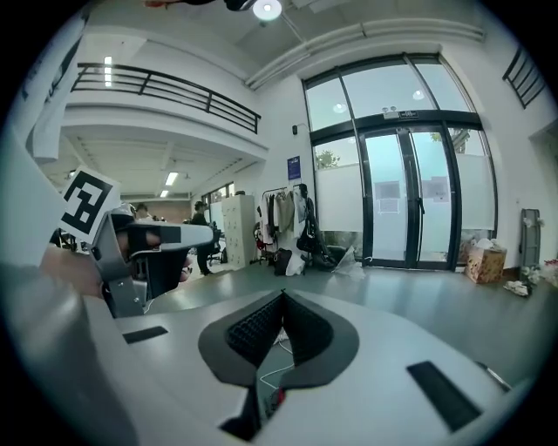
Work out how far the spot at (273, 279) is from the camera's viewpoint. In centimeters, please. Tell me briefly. The camera sees the spot at (273, 279) at a depth of 202.1 cm.
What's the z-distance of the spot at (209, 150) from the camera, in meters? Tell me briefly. Seen from the camera, the spot at (209, 150) lies at a depth of 2.071 m.
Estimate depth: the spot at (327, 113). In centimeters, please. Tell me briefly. From where the picture was taken, the spot at (327, 113) is about 218.6 cm away.
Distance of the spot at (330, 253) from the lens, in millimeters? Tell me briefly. The distance between the lens and the spot at (330, 253) is 2460 mm.
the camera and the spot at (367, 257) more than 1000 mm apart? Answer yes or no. yes
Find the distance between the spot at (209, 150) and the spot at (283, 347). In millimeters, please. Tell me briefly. The distance of the spot at (209, 150) from the spot at (283, 347) is about 2999 mm.
